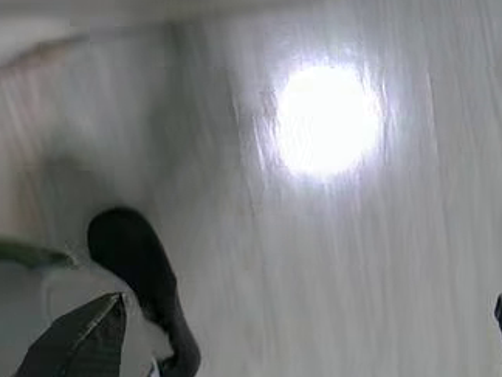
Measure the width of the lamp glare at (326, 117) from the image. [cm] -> 10.1 cm, roughly.
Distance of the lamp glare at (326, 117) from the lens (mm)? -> Somewhere near 589 mm.
